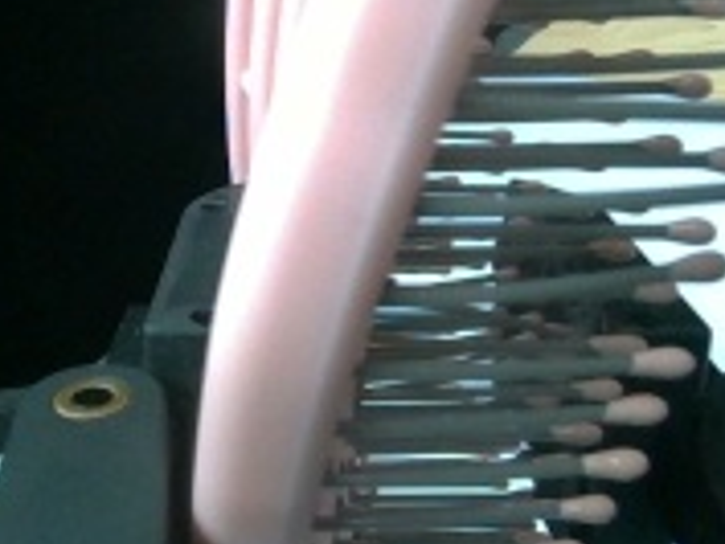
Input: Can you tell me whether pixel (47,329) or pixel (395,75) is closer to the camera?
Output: pixel (395,75)
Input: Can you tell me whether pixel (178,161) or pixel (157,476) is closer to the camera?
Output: pixel (157,476)
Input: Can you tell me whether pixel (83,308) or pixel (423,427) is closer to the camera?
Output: pixel (423,427)
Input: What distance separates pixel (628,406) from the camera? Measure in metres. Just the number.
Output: 0.077
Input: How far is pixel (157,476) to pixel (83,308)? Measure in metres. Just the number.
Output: 1.133
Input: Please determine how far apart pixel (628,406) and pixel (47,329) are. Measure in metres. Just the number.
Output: 1.123
